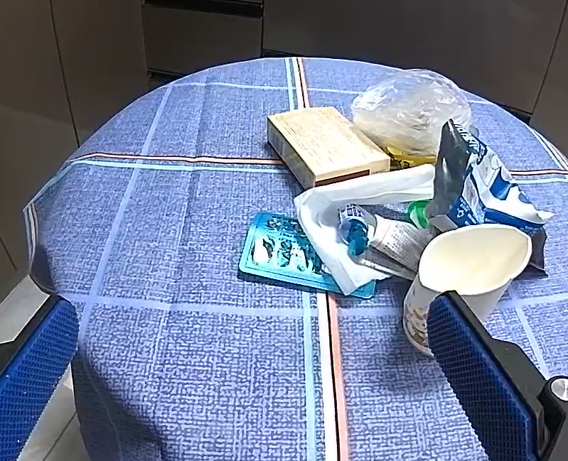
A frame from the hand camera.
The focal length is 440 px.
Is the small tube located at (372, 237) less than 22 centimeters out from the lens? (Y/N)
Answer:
N.
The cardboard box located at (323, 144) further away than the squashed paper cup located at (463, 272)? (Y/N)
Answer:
Y.
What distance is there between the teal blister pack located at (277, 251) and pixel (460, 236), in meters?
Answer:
0.131 meters.
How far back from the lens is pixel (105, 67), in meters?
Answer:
0.975 meters.
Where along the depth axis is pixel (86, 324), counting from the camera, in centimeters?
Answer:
26.7 centimeters.
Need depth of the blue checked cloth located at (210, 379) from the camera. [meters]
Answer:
0.250 meters.
